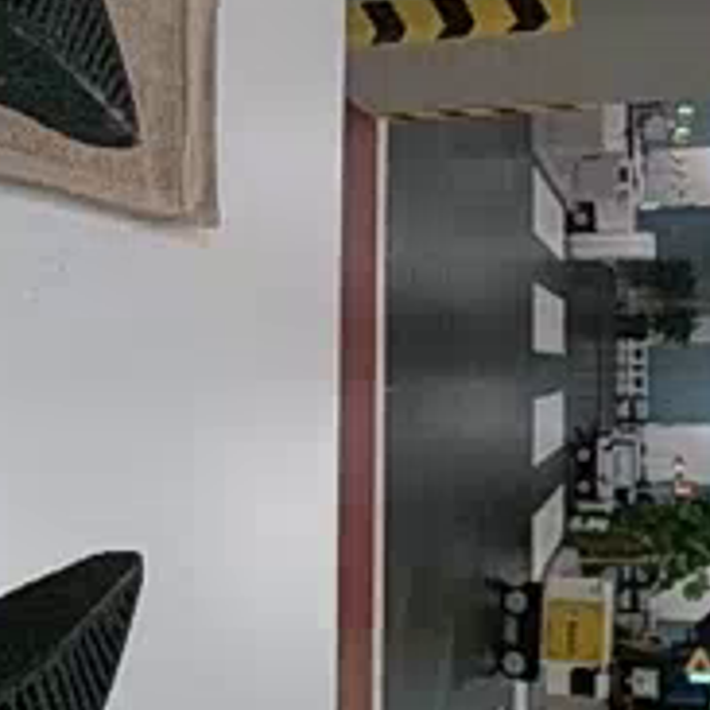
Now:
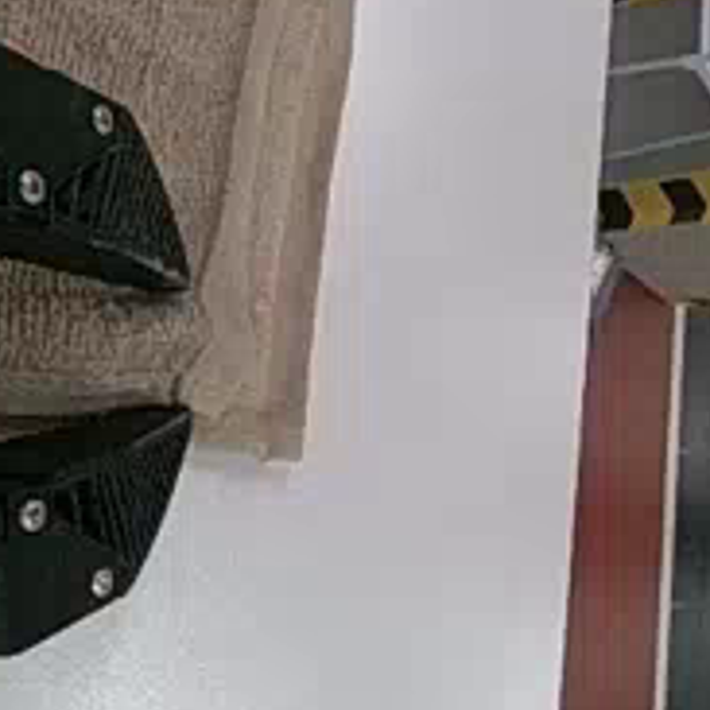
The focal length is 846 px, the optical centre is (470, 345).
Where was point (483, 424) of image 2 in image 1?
[289, 212]
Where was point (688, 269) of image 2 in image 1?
[389, 86]
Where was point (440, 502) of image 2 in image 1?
[272, 257]
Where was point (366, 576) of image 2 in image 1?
[242, 295]
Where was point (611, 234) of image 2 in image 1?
hidden
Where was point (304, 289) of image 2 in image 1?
[210, 135]
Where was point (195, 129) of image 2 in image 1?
[157, 50]
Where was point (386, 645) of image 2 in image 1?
[254, 333]
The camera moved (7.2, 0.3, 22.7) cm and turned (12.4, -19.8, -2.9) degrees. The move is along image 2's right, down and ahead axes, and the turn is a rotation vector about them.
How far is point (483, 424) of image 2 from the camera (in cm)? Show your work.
Match in image 1: (289, 212)
Lens distortion: small
Corrected for the turn = (289, 212) rotated by (-12.4, 19.8, 2.9) degrees = (588, 397)
Shift in x = 588 - 483 = 105 px
Pixels from centre = 588 - 470 = 118 px
Depth = (focal length * move right - pixels from centre * move ahead) / shift = (846 * 7.2 - 118 * 22.7) / 105 = (6091.2 - 2678.6) / 105 = 3412.6 / 105 = 32.5 cm
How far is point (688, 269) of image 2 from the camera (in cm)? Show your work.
Match in image 1: (389, 86)
Lens distortion: small
Corrected for the turn = (389, 86) rotated by (-12.4, 19.8, 2.9) degrees = (693, 277)
Shift in y = 277 - 269 = 8 px, too small to triangulate
Depth: about 246.5 cm
